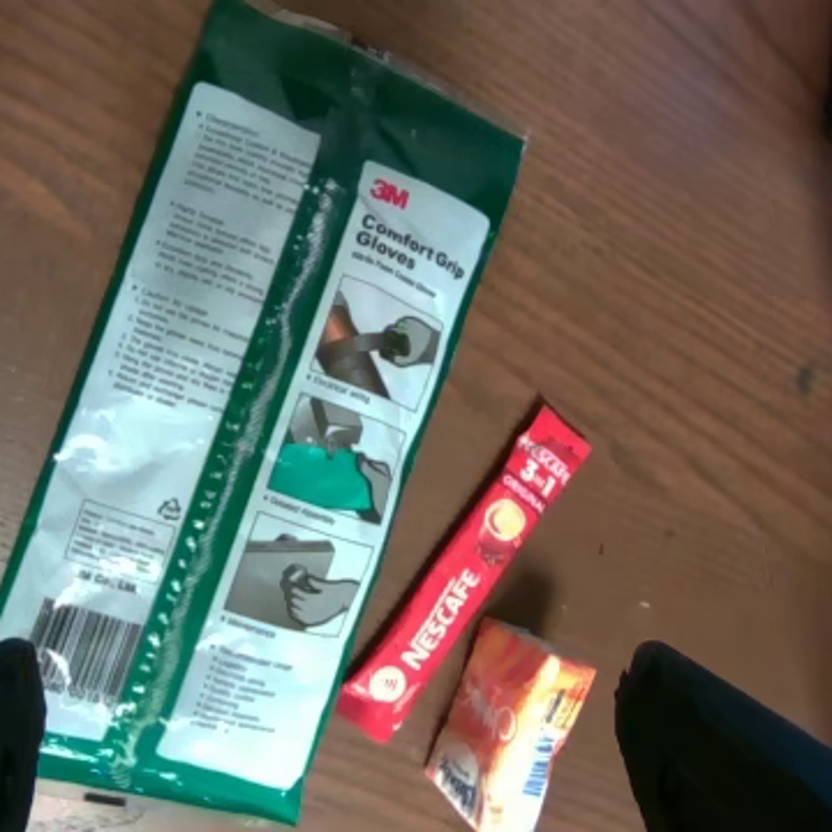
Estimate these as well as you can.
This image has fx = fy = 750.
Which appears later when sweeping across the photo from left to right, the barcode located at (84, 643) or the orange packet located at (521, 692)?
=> the orange packet
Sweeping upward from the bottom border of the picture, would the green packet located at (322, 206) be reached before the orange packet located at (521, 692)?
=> no
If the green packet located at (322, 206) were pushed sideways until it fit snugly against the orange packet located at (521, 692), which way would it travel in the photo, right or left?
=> right
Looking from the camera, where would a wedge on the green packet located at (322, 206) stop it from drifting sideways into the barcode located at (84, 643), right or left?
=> left
